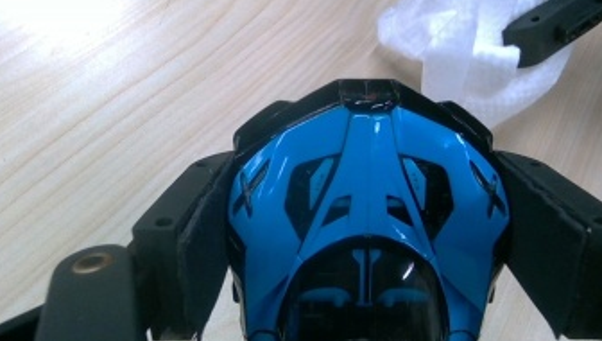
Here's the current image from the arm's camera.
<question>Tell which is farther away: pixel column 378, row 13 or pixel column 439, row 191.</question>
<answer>pixel column 378, row 13</answer>
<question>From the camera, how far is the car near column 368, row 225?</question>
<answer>about 7.4 cm</answer>
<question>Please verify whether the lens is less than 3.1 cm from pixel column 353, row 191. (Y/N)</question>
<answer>N</answer>
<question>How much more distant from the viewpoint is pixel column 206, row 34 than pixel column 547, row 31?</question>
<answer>about 10.1 cm</answer>
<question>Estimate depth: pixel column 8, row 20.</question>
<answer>about 24.0 cm</answer>
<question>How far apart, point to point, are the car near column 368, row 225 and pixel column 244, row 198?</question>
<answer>about 2.6 cm</answer>
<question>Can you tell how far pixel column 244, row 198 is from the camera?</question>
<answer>about 8.1 cm</answer>
